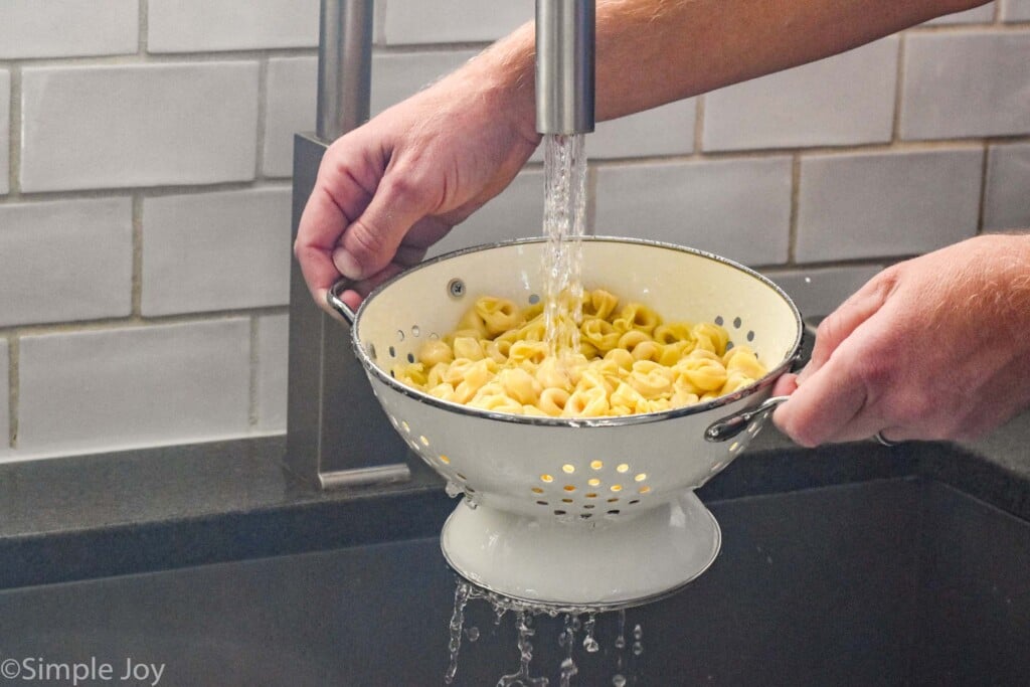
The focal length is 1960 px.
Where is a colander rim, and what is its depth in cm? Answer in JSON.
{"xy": [575, 421], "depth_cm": 99.0}
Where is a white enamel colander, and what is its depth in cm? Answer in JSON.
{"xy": [575, 468], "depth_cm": 101.4}
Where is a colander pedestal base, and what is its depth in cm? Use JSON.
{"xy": [583, 553], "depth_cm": 109.7}
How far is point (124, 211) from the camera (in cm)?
142.3
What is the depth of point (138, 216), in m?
1.427
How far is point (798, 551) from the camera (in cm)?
151.8
